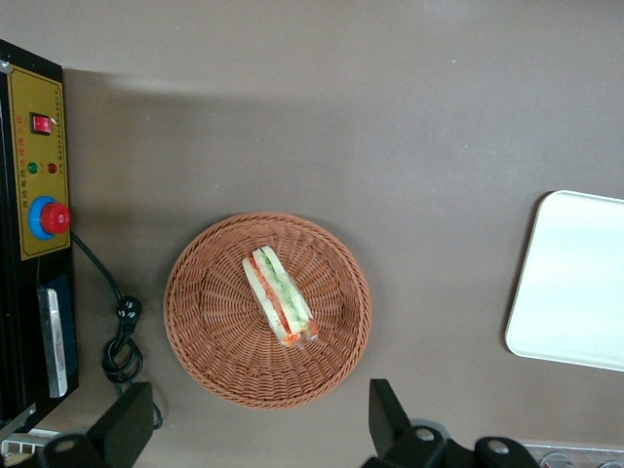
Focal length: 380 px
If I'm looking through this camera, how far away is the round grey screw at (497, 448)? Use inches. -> Approximately 3.8 inches.
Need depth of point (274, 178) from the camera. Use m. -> Approximately 0.563 metres.
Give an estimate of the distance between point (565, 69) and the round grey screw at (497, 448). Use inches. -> About 24.3 inches apart.
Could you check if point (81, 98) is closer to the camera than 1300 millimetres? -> Yes
